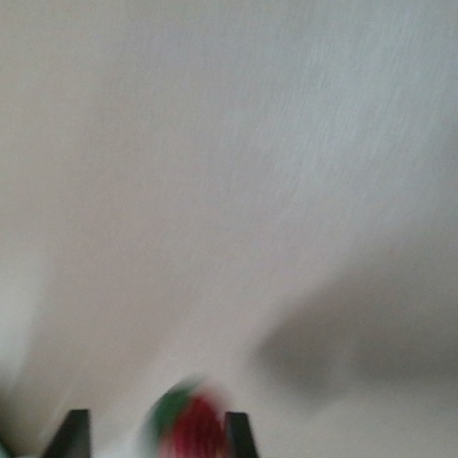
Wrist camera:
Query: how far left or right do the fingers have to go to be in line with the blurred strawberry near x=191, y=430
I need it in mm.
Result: Right 11 millimetres.
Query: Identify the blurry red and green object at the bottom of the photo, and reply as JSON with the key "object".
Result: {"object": "what looks like a strawberry"}
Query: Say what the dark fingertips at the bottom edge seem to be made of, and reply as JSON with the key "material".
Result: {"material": "possibly plastic or rubber"}
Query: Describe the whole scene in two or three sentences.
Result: A plain, pale grey surface fills most of the view, with a soft dark shadow on the right. At the bottom edge, a blurry red and green object that looks like a strawberry sits between two dark gripper fingertips.
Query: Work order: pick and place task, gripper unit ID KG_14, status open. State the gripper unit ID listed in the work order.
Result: The gripper unit ID is KG_14.
